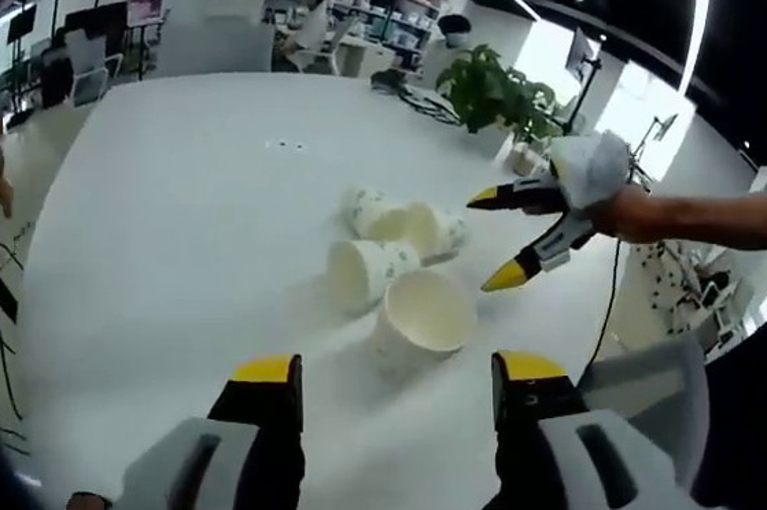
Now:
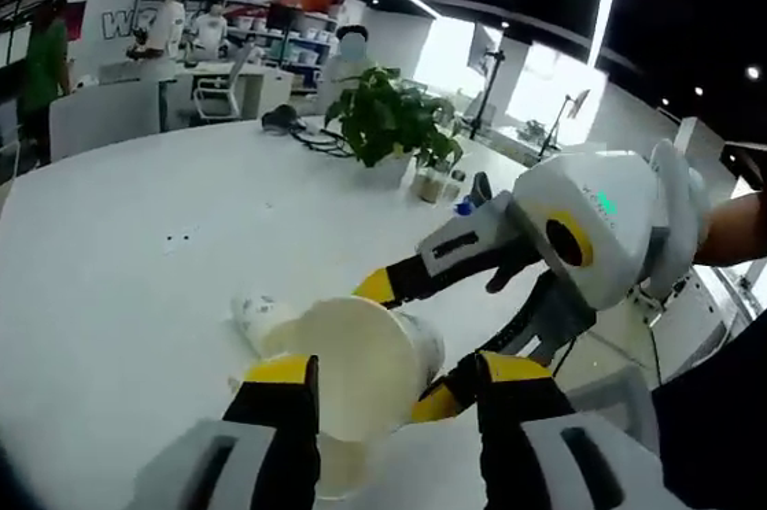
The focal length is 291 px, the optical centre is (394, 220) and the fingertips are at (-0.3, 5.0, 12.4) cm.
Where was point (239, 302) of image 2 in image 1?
[353, 193]
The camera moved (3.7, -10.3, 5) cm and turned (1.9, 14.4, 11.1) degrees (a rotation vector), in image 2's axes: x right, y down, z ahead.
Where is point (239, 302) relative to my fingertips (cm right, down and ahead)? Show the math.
Same point in image 1: (353, 193)
Lens distortion: too large to triangulate
Depth: about 30.7 cm
Right of the camera: about -18.9 cm
Down from the camera: about 10.0 cm
From the fingertips = (right, down, depth) - fingertips = (-18.9, 10.0, 30.7) - (-0.3, 5.0, 12.4) = (-18.6, 5.0, 18.3) cm
Between the fingers? no
